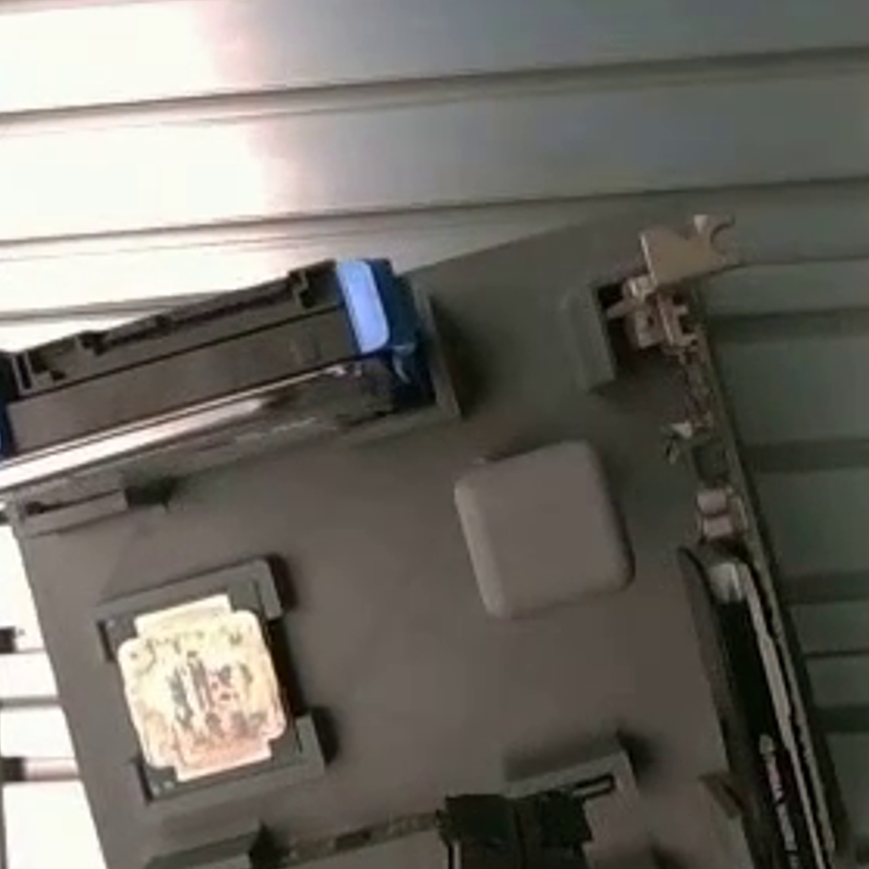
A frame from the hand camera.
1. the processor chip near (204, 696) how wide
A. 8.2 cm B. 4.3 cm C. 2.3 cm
B
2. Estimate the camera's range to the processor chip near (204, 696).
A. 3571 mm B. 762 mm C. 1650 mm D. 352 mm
D
